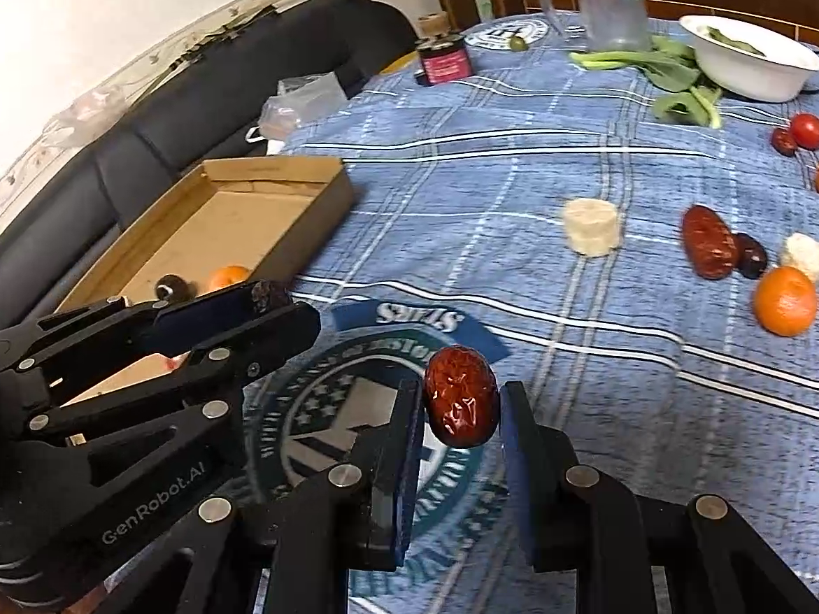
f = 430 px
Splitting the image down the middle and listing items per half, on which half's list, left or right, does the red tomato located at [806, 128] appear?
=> right
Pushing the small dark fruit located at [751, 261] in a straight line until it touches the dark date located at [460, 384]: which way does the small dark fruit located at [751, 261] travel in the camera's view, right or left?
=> left
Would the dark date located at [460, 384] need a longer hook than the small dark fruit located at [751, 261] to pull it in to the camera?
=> no
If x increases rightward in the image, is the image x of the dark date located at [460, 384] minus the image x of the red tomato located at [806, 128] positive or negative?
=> negative
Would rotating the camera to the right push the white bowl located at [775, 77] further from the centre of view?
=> no
